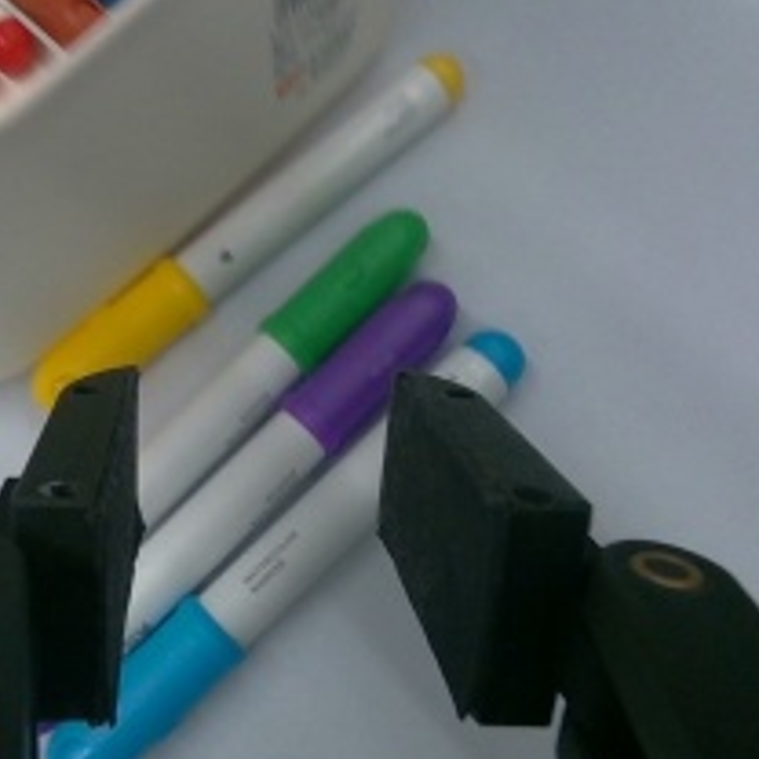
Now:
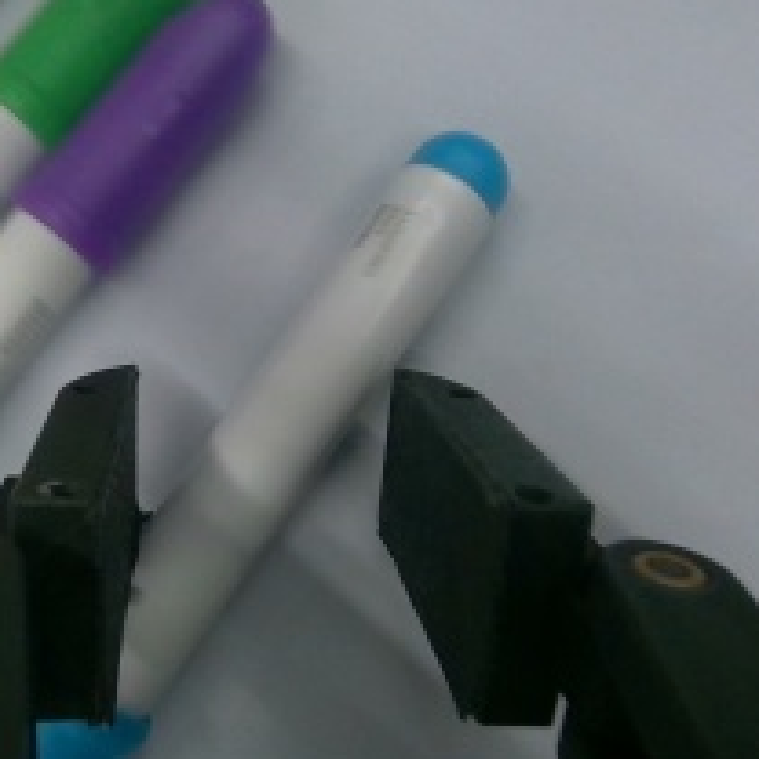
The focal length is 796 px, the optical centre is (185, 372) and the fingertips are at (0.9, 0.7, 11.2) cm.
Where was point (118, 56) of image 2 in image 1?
[353, 319]
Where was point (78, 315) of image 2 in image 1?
[317, 482]
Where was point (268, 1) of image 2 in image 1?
[456, 293]
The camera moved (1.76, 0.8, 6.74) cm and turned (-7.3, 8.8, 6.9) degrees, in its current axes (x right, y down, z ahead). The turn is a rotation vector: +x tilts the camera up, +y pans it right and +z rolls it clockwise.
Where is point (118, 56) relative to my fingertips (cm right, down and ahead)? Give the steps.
Match in image 1: (353, 319)
Lens distortion: small
Corrected for the turn = (353, 319) rotated by (7.3, -8.8, -6.9) degrees = (217, 205)
Disparity in y = 205 - 56 = 149 px
Pixels from centre = 205 - 372 = -167 px
Depth = (focal length · move down - pixels from centre · move ahead) / disparity = (796 · 0.8 - (-167) · 6.74) / 149 = (636.8 - (-1125.58)) / 149 = 1762.38 / 149 = 11.8 cm
Right of the camera = (x - centre x) · depth / focal length = (118 - 185) · 11.8 / 796 = -1.0 cm
Down from the camera = (y - centre y) · depth / focal length = (56 - 372) · 11.8 / 796 = -4.7 cm
Offset = (right, down, depth) - fingertips = (-1.0, -4.7, 11.8) - (0.9, 0.7, 11.2) = (-1.9, -5.4, 0.6) cm
Between the fingers? no
